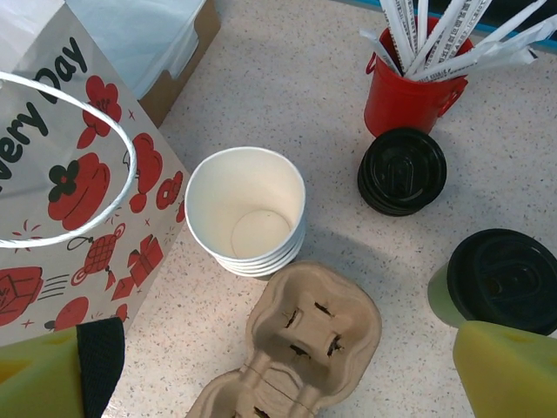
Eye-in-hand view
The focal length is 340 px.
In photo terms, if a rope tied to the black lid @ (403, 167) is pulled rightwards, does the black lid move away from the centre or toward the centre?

away from the centre

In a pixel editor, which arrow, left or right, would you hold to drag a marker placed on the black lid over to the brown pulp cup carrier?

left

